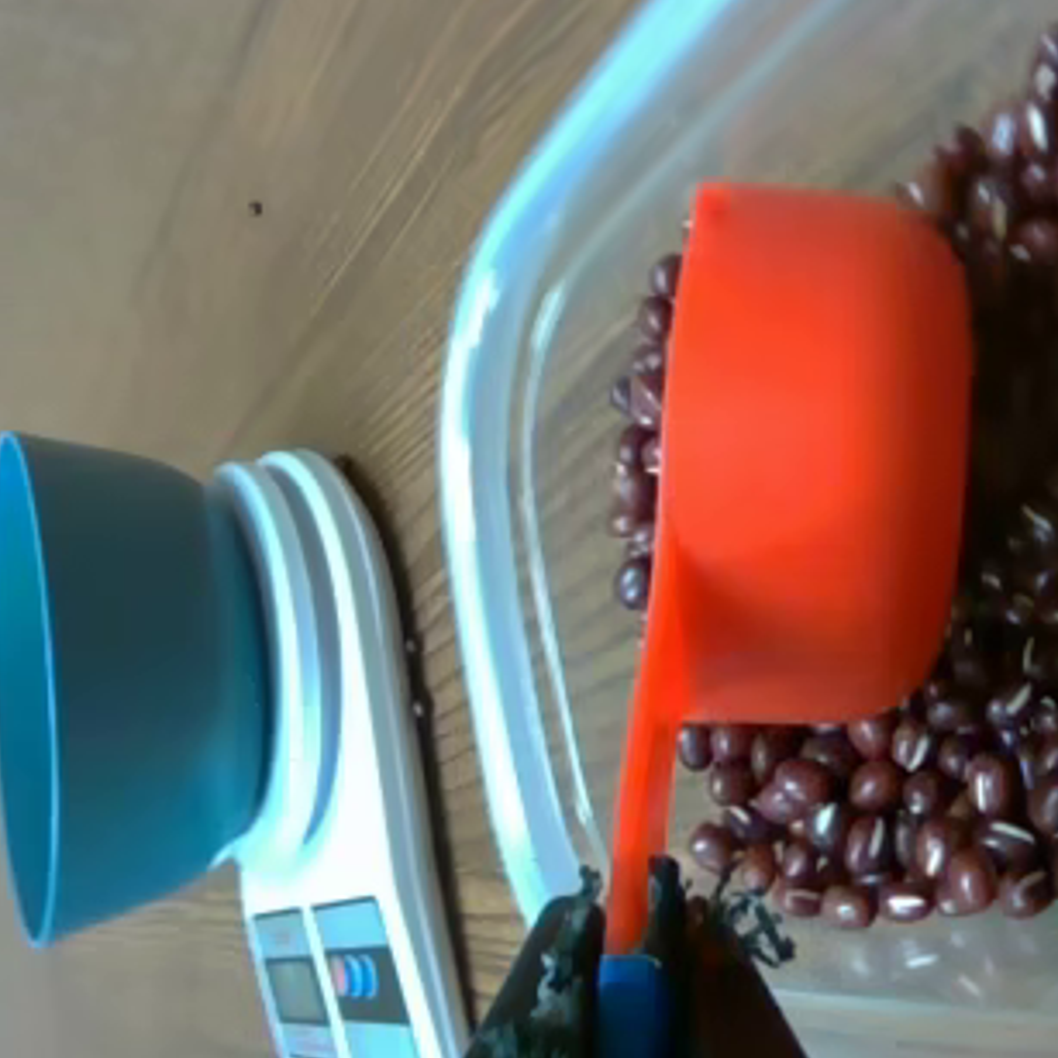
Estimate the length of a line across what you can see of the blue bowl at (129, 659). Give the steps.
Physical size ≈ 13.7 cm
Edges: (116, 453), (141, 901)
Size in pixels = √((141 − 116)² + (901 − 453)²) = 449 px
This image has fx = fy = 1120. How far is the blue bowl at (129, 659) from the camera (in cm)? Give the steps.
Depth = focal length × physical size ÷ size in pixels = 1120 × 13.7 ÷ 449 = 34.2 cm
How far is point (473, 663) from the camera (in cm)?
15.9
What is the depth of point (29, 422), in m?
0.873
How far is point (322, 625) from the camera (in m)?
0.343
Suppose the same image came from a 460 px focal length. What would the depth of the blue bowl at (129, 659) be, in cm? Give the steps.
Depth = focal length × physical size ÷ size in pixels = 460 × 13.7 ÷ 449 = 14.0 cm
